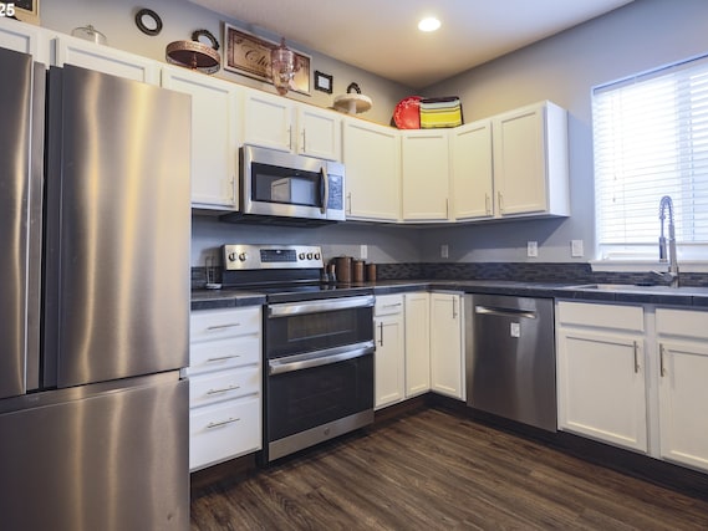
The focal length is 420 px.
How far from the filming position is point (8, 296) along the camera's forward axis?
121 cm

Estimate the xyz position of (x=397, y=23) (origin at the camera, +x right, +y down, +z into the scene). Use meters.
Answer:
(0.29, -1.60, 2.78)

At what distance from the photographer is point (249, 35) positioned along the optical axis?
2.82 m

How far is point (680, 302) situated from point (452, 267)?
1.85 meters

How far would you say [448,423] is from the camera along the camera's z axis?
109 inches

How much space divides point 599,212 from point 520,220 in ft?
1.65

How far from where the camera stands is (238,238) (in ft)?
9.02

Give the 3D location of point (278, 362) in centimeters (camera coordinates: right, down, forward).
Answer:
(-39, 50, 215)

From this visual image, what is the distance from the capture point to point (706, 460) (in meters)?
1.84

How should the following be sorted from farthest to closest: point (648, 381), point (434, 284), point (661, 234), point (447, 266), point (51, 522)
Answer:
point (447, 266) → point (434, 284) → point (661, 234) → point (648, 381) → point (51, 522)

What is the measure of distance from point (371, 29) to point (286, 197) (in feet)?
4.36

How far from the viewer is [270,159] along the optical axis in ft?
8.16

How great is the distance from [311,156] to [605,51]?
2.02 meters

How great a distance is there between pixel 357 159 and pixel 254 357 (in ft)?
5.32

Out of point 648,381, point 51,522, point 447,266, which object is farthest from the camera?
point 447,266

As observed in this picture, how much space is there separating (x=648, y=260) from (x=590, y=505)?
1477 mm

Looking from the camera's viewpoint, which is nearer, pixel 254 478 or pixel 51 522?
pixel 51 522

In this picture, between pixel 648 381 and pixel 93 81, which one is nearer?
pixel 93 81

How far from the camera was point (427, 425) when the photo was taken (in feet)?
8.98

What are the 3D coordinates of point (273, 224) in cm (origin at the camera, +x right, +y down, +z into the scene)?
(-55, -28, 288)

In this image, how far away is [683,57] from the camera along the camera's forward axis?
7.93ft

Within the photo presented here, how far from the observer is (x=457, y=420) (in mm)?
2818

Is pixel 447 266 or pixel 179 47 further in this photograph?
pixel 447 266
